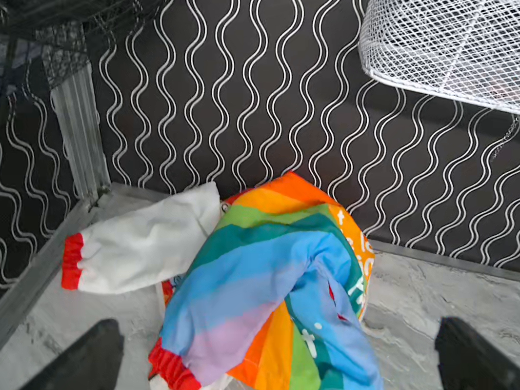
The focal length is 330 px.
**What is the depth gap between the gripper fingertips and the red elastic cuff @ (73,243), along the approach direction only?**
11.1in forward.

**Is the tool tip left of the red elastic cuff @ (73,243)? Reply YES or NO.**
NO

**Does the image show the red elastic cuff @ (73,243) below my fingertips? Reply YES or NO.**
NO.

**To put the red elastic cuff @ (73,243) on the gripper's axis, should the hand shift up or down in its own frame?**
Down.

